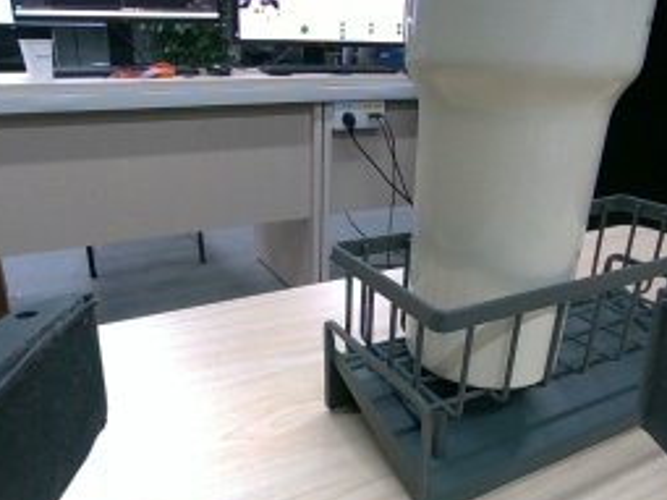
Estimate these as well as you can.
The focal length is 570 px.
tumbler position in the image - x=519, y=150
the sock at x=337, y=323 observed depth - Not visible.
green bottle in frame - No.
